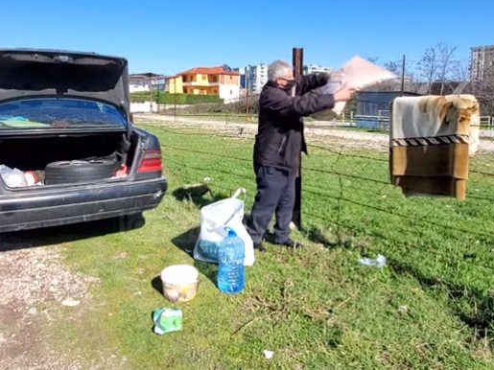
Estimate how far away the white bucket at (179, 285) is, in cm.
293.4
